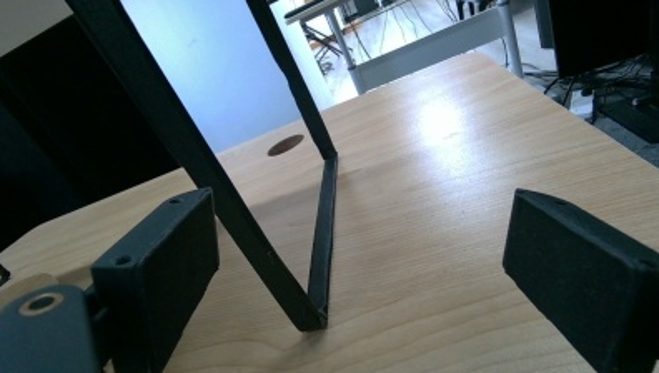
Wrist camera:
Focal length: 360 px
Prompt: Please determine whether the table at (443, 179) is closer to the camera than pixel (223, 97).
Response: Yes

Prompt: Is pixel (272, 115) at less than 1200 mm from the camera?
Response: No

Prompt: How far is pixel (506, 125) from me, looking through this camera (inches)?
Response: 10.4 in

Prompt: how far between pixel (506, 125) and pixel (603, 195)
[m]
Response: 0.103 m

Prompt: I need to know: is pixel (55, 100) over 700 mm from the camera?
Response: Yes

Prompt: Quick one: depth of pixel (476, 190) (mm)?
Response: 215 mm

